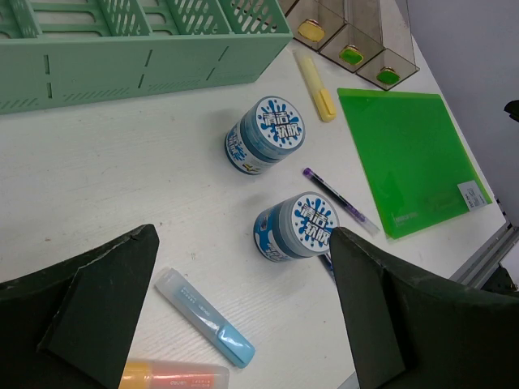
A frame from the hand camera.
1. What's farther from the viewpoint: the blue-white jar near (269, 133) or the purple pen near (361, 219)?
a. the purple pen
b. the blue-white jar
a
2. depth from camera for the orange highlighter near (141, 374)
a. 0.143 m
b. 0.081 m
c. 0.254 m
c
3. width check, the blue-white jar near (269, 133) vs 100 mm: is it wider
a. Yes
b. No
b
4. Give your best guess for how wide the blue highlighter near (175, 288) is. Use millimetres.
23 mm
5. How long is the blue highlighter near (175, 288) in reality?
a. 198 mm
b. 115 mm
b
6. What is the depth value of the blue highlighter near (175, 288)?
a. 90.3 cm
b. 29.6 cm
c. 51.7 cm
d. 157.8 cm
b
